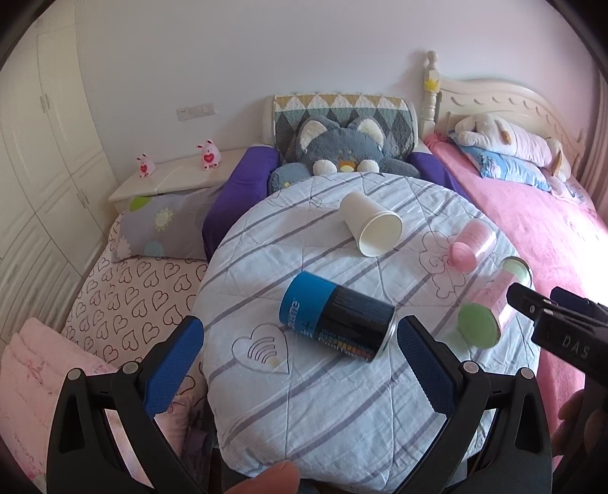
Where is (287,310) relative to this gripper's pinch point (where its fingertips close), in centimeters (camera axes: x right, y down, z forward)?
(-1.1, 2.7, 10.4)

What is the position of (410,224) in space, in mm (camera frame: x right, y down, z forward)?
(197, -46, 380)

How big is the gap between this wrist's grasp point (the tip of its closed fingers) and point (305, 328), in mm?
110

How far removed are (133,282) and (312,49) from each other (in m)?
1.449

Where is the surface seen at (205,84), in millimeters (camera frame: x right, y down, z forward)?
(-532, -953, 1013)

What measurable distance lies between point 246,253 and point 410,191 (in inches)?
14.20

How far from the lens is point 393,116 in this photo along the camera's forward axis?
3.026 ft

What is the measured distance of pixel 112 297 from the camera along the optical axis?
0.838m

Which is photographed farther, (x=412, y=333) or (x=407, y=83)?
(x=407, y=83)

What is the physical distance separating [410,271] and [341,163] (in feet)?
2.341

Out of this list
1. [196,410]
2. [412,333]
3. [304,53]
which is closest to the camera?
[412,333]

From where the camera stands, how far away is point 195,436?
0.460m

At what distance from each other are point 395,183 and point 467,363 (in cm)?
47.7

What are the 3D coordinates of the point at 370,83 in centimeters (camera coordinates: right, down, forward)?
(37.7, -88.2, 95.9)

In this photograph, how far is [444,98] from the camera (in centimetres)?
88.7

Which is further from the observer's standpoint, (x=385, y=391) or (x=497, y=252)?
(x=497, y=252)

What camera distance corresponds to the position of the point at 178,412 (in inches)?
18.96

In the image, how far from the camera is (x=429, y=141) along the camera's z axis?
3.396 feet

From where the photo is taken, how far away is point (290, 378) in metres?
0.225

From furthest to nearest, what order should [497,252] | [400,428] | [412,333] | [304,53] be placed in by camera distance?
[304,53], [497,252], [400,428], [412,333]

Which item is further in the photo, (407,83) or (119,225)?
(119,225)

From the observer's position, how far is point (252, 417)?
7.79 inches

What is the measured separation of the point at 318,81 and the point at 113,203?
58.81 inches

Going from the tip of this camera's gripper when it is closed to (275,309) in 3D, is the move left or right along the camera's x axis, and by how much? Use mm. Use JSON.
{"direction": "left", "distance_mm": 29}

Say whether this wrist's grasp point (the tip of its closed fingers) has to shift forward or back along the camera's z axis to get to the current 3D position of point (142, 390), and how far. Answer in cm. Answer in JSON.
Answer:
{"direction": "back", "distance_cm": 7.4}

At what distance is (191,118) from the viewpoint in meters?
1.169

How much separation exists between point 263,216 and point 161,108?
1363 mm
